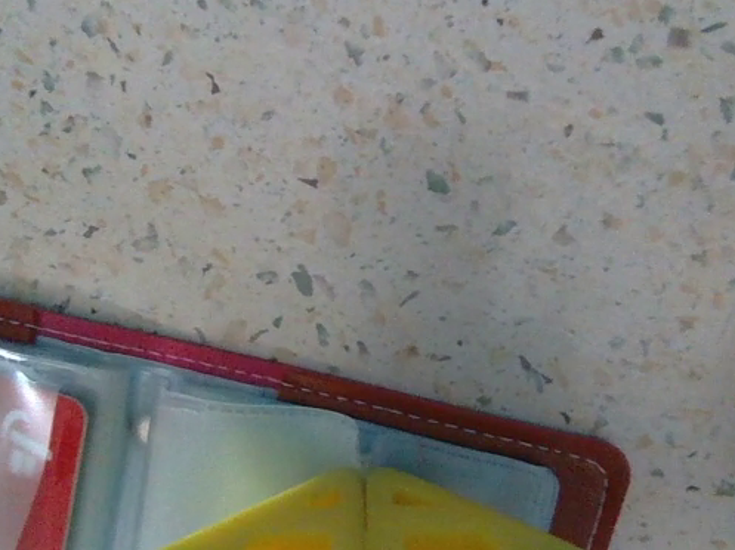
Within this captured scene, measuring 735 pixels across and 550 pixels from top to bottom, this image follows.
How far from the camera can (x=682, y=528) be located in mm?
96

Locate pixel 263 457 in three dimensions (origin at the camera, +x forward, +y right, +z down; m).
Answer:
(0.096, -0.017, 0.030)

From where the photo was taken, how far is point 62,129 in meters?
0.09

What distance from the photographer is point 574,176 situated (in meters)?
0.09

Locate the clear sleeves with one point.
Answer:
(252,456)

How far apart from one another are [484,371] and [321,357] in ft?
0.09

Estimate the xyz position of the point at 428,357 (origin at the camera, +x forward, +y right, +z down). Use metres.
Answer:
(0.095, 0.010, 0.013)

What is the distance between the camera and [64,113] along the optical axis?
0.09 meters

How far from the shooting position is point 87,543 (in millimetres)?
95

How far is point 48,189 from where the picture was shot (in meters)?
0.10

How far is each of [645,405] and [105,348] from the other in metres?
0.09

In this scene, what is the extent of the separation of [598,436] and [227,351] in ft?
0.21

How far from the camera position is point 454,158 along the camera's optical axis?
0.296ft

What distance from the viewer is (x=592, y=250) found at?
0.09m
